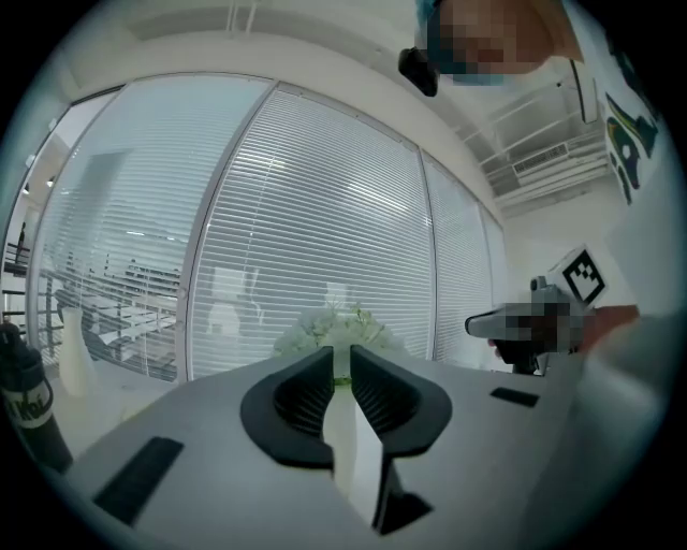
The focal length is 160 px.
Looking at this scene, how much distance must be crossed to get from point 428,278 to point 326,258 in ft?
1.880

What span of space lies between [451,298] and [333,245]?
81.0 centimetres

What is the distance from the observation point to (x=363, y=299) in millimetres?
625

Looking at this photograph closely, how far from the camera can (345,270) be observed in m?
0.608

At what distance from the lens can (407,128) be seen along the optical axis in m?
0.991

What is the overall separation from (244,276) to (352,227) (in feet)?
1.448

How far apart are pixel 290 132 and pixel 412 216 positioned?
740mm

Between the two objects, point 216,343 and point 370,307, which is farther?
point 370,307

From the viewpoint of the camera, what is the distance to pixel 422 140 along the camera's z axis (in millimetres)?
1060

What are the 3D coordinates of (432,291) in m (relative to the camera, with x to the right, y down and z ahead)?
(0.479, 0.104, 0.810)

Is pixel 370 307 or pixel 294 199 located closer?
pixel 294 199

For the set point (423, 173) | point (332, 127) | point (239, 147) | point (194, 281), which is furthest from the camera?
point (423, 173)

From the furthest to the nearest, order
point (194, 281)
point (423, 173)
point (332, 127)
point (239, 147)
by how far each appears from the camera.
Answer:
point (423, 173), point (332, 127), point (239, 147), point (194, 281)

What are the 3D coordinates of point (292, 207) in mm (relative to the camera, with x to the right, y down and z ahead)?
(-186, -235, 550)

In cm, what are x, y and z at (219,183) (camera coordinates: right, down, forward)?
(-42.8, -30.9, 43.5)

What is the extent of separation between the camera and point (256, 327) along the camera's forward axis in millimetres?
452

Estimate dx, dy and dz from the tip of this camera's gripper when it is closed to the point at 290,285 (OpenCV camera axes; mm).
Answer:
(-184, -12, 407)

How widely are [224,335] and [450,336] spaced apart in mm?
1129

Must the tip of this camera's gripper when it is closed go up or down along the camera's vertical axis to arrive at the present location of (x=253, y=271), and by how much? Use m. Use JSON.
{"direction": "up", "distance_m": 0.058}

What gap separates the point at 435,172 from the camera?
1.036 meters

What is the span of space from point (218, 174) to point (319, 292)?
560mm

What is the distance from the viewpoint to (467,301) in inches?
38.97

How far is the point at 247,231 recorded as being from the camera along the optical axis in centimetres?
47.5

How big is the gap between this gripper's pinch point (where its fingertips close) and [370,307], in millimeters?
542

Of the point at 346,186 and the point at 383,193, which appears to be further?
the point at 383,193

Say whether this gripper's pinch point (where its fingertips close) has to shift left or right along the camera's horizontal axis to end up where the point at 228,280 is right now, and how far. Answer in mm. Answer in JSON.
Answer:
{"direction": "left", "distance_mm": 361}

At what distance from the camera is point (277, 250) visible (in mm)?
512
